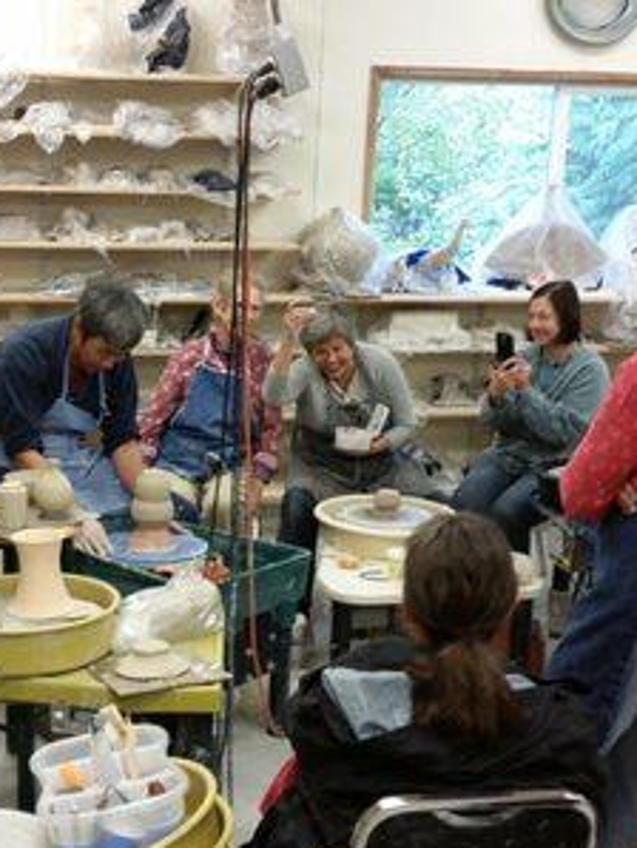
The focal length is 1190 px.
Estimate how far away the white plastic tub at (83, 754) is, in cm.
192.1
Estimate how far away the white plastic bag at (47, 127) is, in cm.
486.7
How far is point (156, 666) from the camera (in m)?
2.223
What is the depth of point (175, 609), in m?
2.387
